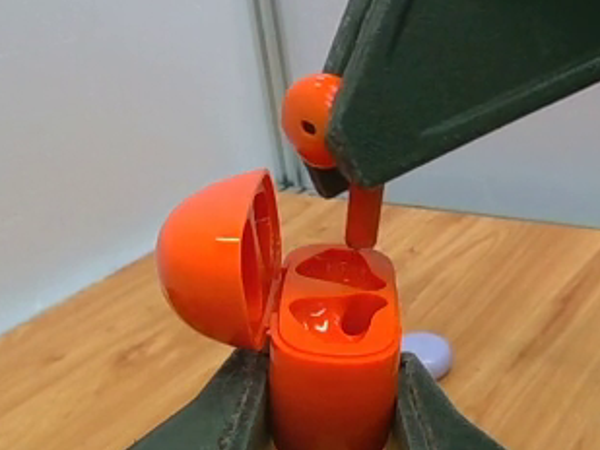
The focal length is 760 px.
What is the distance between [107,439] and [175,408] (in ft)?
0.174

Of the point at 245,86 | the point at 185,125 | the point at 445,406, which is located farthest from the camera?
the point at 245,86

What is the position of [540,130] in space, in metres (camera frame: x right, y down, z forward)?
(0.267, -0.104, 0.834)

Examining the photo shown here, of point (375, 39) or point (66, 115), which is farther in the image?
point (66, 115)

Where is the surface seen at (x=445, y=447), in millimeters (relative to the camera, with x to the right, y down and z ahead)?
(18, 27, 91)

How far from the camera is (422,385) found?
117mm

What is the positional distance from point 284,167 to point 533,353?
57.0 cm

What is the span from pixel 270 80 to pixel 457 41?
0.910m

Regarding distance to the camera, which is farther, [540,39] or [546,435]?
[546,435]

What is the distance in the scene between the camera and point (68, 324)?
71.4cm

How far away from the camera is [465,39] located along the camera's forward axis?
12.0 cm

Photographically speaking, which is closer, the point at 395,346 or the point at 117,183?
the point at 395,346

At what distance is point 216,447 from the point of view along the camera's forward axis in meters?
0.091

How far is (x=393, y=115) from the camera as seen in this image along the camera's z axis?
0.386 ft

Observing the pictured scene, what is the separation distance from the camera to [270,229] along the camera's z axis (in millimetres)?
132

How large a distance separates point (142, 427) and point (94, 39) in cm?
43.5

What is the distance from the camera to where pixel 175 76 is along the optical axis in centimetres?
89.5

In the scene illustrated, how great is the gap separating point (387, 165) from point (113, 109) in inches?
29.63

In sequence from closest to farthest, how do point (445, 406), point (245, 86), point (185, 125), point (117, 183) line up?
point (445, 406), point (117, 183), point (185, 125), point (245, 86)

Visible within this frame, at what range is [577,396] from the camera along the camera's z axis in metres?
0.498

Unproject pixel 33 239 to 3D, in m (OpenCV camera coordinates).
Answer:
(-0.265, 0.015, 0.769)

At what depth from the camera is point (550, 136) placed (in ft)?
2.725
